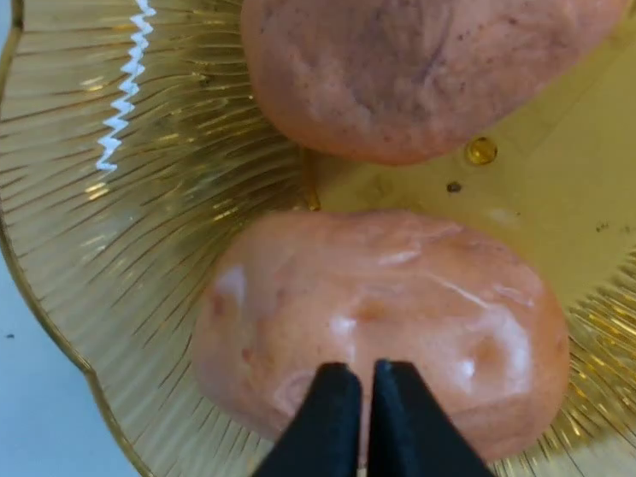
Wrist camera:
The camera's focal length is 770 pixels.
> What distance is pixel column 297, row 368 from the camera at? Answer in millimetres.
~158 mm
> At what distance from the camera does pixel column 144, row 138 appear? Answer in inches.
~8.2 in
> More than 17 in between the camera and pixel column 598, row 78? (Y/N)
N
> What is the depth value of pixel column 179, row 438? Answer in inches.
~8.3 in
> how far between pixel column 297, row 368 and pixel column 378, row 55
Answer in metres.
~0.065 m
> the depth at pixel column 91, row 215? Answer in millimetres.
~206 mm
